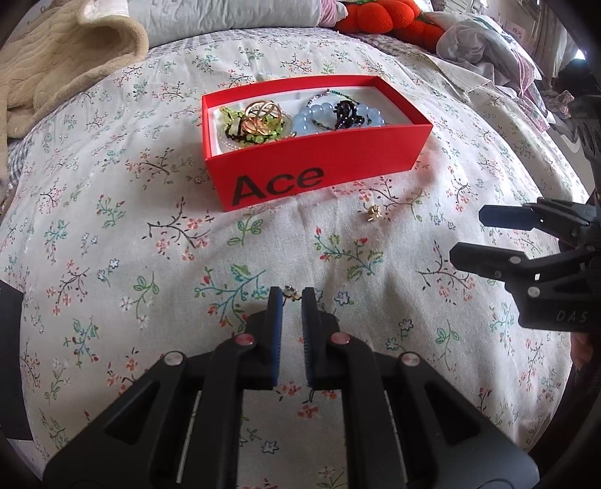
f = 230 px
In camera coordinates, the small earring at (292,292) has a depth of 5.5 inches.
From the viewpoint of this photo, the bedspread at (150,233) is 6.0 inches away.
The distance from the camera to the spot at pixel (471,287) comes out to 5.3 inches.
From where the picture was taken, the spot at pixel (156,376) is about 2.1 inches away.
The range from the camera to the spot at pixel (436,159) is 7.7 inches.
